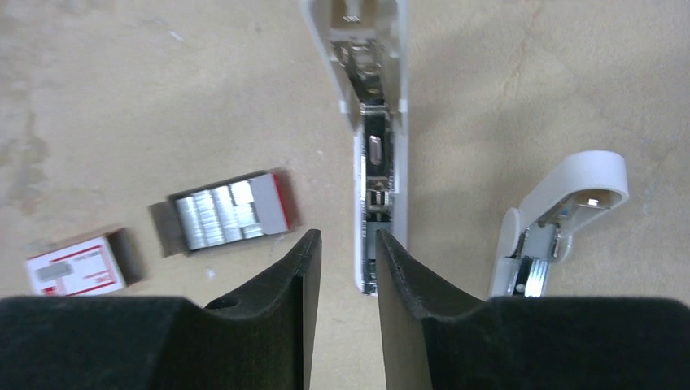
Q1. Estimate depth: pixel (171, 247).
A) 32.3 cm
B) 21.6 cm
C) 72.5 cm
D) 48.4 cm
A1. B

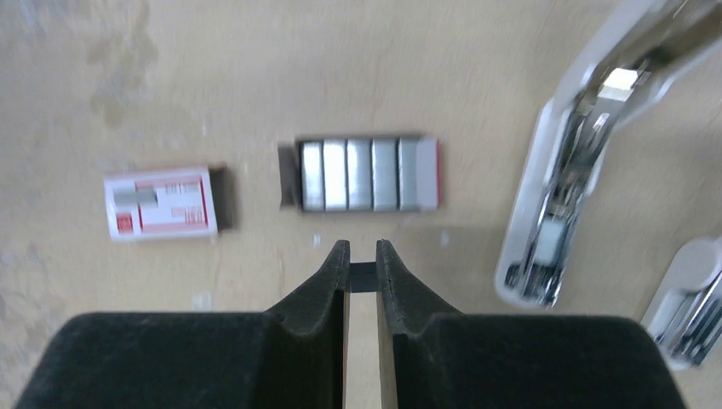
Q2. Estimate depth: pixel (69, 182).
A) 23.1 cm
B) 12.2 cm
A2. A

